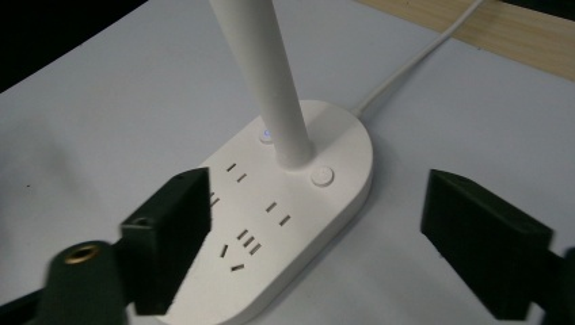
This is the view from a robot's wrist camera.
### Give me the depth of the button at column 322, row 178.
The camera is 7.3 in from the button at column 322, row 178.

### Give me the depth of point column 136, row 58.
The camera is 14.1 in from point column 136, row 58.

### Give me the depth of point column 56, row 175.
The camera is 11.3 in from point column 56, row 175.

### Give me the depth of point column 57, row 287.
The camera is 2.1 in from point column 57, row 287.

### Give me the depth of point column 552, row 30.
The camera is 9.4 in from point column 552, row 30.

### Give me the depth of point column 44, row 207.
The camera is 10.6 in from point column 44, row 207.

